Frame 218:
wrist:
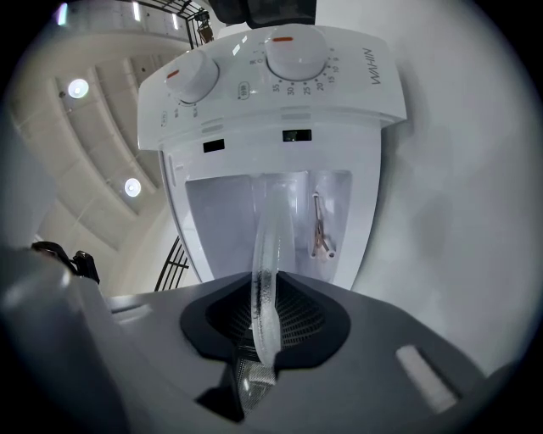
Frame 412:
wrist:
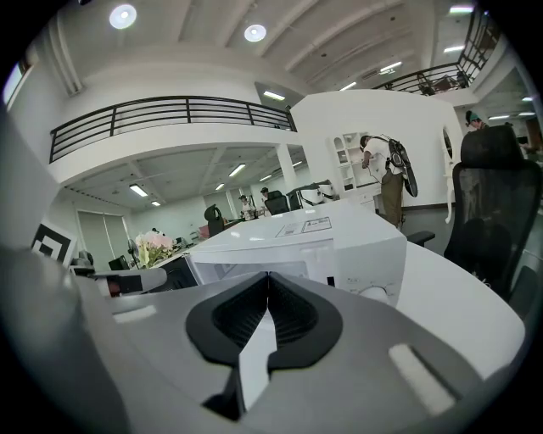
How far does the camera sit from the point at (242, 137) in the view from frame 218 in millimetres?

103

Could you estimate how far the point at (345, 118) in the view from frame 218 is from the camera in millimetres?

78

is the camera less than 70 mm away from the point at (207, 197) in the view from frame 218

No.

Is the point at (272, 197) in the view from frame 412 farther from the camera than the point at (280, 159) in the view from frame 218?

Yes.

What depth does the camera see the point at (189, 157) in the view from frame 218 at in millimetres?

113

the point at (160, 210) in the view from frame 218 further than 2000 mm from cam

Yes.

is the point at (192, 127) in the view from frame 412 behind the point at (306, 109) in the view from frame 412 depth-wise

No.

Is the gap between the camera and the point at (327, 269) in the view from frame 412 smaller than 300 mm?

Yes.

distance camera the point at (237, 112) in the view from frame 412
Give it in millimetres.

2538

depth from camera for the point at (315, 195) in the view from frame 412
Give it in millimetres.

2599

